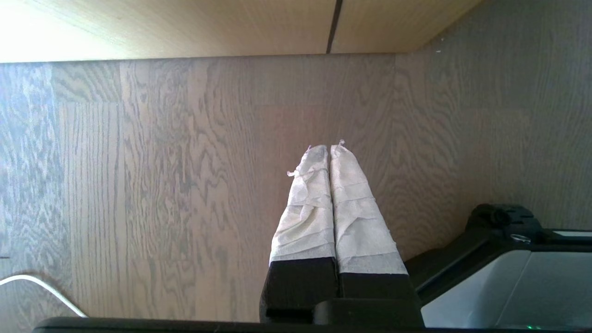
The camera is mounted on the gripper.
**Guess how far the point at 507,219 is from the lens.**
42.7 cm

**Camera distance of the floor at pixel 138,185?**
62.1 cm

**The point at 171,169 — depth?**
61.3 cm

